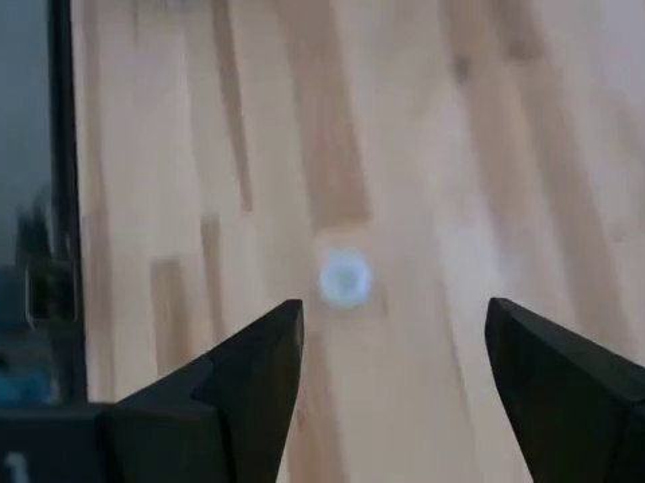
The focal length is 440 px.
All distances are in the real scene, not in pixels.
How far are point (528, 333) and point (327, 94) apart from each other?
0.319 metres

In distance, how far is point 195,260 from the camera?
349 millimetres

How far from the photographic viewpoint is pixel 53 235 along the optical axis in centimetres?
35.5

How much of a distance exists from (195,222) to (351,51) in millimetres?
193

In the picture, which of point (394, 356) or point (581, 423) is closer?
point (581, 423)

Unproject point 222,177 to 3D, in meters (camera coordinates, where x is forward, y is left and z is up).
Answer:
(0.361, 0.080, 0.052)

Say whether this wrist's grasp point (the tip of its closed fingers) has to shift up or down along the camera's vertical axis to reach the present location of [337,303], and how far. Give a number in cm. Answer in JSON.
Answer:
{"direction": "down", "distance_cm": 2.7}

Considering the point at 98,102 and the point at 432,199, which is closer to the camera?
the point at 432,199

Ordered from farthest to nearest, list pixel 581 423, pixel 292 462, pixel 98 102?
pixel 98 102
pixel 292 462
pixel 581 423

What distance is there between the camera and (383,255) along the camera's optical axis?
331 mm

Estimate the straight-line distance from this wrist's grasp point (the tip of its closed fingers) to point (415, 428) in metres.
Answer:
0.232

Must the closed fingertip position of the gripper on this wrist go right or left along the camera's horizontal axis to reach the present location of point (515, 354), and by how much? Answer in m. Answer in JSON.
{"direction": "right", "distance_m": 0.020}

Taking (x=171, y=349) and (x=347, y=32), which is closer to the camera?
(x=171, y=349)

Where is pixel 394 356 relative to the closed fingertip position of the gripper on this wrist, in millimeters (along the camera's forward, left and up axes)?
(208, -34, -65)

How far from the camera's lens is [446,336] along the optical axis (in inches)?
12.33

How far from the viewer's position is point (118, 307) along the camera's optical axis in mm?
349

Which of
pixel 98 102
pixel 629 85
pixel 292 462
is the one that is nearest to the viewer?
pixel 292 462

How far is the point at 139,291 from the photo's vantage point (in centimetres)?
35.0

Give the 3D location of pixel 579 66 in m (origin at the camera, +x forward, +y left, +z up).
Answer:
(0.341, -0.212, 0.145)

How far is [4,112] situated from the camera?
399mm

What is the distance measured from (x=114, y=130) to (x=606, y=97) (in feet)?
1.338

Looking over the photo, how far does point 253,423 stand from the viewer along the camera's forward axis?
0.071m

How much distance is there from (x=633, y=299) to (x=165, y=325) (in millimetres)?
351

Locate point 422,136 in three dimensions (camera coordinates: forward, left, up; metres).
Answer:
(0.346, -0.081, 0.085)

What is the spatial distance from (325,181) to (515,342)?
0.901 ft

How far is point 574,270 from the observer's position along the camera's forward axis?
1.017ft

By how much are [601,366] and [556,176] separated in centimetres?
30.3
